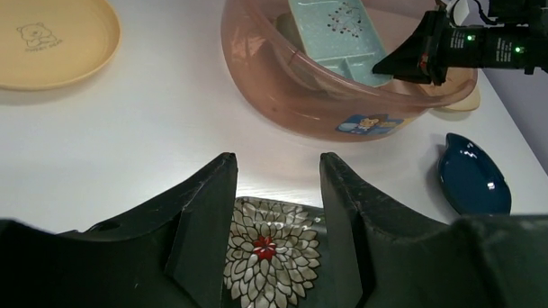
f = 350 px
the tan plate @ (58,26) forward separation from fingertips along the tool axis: 297mm
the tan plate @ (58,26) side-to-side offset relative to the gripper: 293mm to the left
